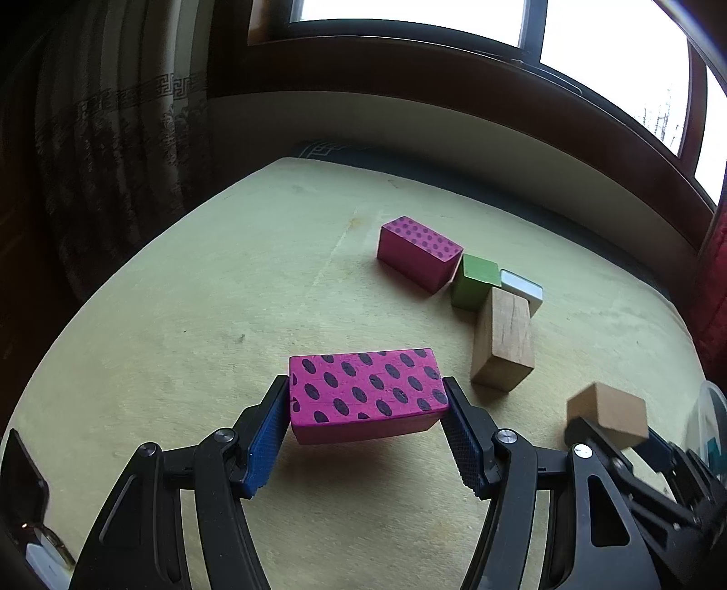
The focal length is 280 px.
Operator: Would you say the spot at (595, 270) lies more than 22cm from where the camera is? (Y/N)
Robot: Y
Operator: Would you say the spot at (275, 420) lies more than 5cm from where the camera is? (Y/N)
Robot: Y
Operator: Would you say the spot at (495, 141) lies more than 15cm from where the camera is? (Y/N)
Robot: Y
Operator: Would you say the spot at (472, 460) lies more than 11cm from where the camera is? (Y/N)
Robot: N
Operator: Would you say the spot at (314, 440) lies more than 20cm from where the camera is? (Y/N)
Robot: N
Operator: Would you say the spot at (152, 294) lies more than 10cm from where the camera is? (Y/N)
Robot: Y
